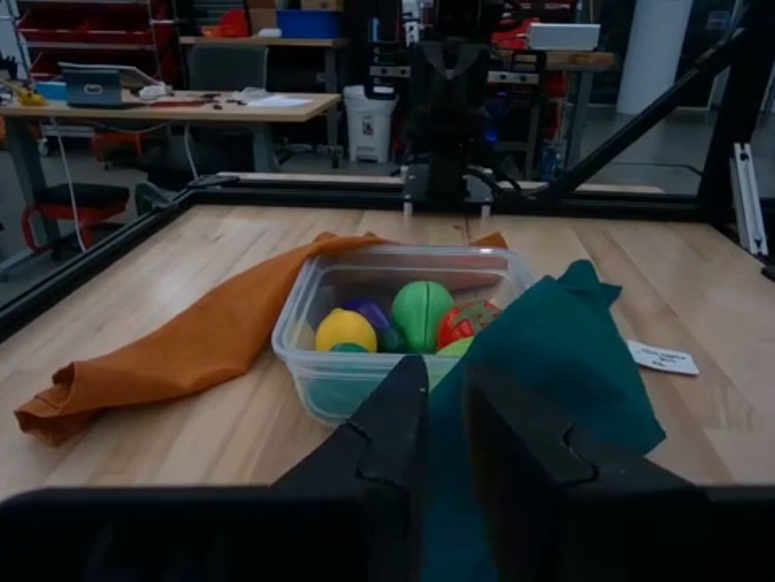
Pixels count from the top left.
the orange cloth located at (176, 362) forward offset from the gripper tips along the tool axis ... 9.7 inches
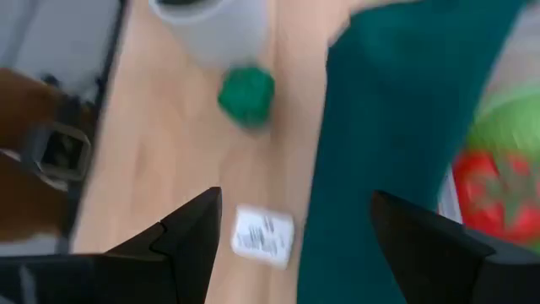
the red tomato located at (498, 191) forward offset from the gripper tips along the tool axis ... 1.4 inches
